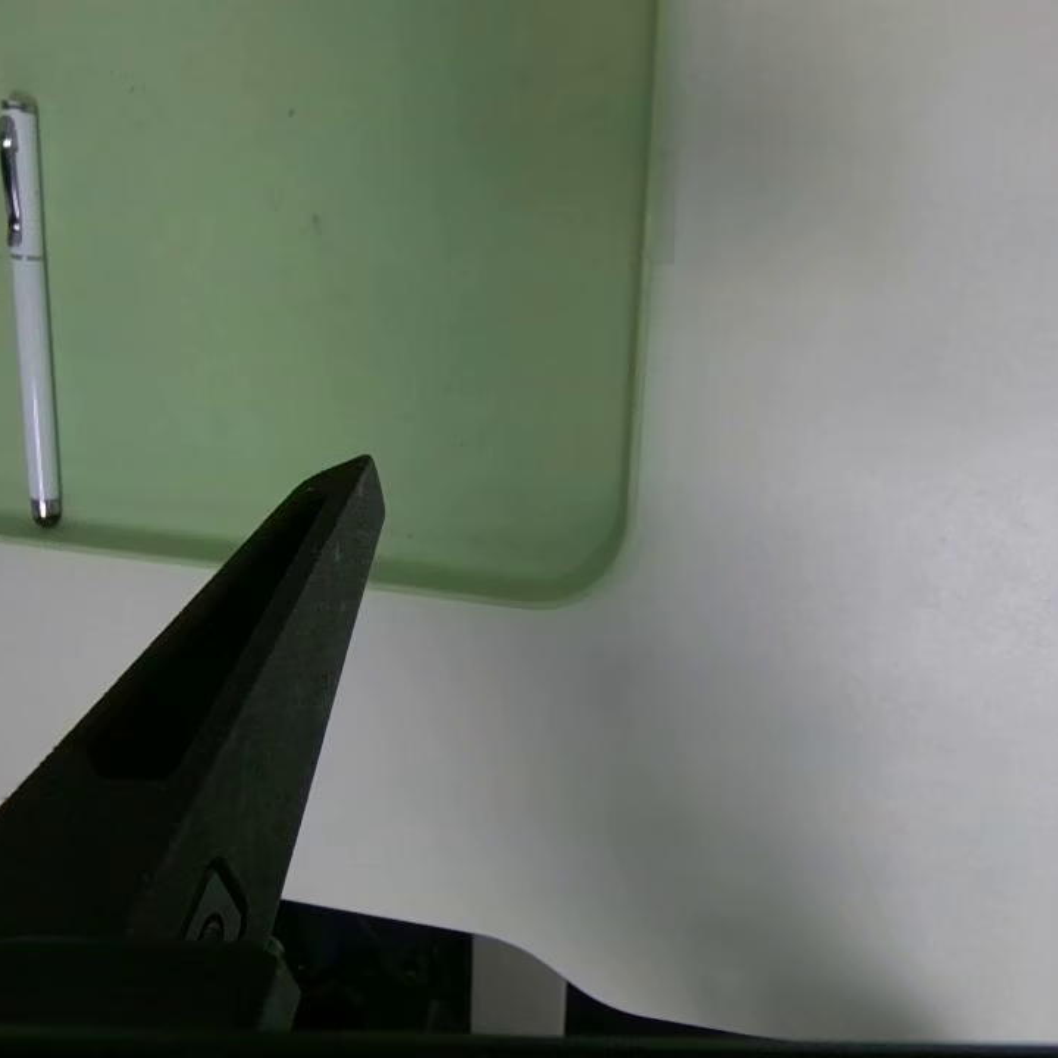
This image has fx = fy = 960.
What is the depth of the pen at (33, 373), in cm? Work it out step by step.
Real size ≈ 14.0 cm
Opposite edges: (16, 96), (43, 527)
Size in pixels = √((43 - 16)² + (527 - 96)²) = 432 px
Depth = focal length · real size / size in pixels = 960 · 14.0 / 432 = 31.1 cm
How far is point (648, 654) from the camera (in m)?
0.320
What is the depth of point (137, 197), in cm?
30.6
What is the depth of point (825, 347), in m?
0.291
